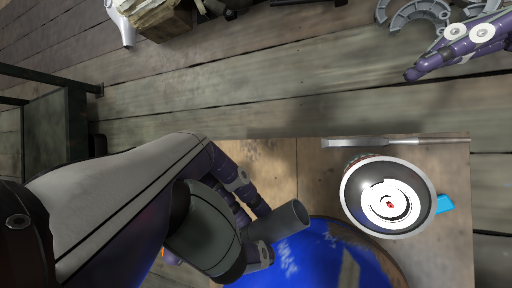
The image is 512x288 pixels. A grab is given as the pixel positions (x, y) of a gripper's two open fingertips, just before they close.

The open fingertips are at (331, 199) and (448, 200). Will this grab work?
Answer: Yes

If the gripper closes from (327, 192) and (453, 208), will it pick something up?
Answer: Yes

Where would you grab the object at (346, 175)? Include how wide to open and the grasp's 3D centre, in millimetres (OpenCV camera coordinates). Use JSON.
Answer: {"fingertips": [[336, 219], [439, 168]], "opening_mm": 90, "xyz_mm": [109, 45, 169]}

